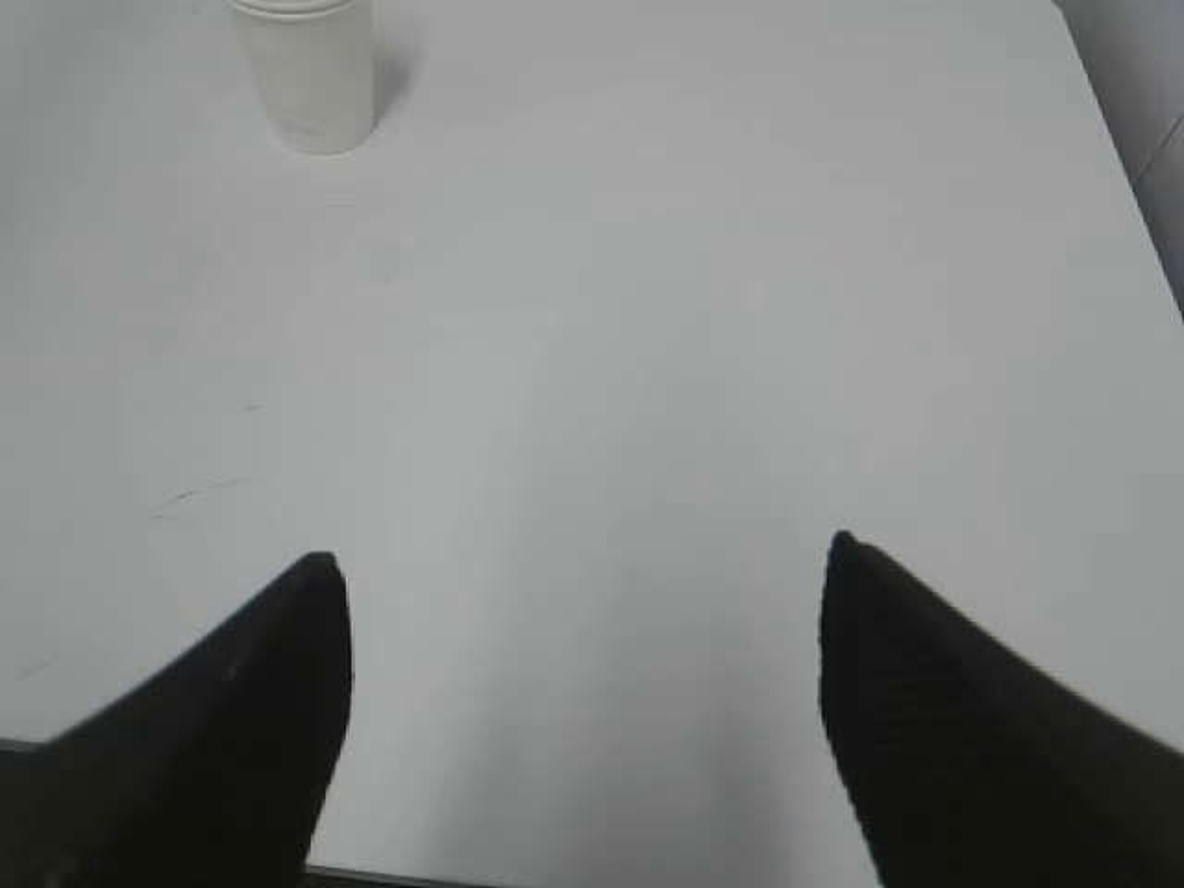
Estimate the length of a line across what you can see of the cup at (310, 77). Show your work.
Actual size ≈ 5.6 cm
Opposite edges: (254, 77), (372, 77)
Size in pixels = 372 - 254 = 118 px
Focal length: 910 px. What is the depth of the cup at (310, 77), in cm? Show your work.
Depth = focal length · actual size / size in pixels = 910 · 5.6 / 118 = 43.2 cm
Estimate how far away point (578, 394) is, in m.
0.39
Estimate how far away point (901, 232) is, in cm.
47.7
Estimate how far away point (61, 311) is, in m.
0.40
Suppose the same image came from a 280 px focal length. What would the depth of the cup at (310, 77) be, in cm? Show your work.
Depth = focal length · actual size / size in pixels = 280 · 5.6 / 118 = 13.3 cm
